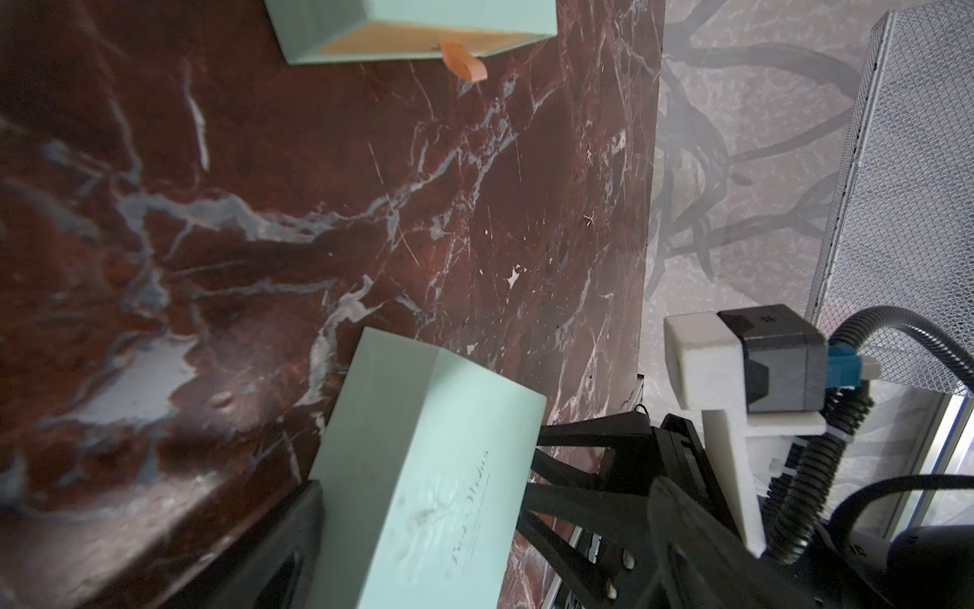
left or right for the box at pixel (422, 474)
Left.
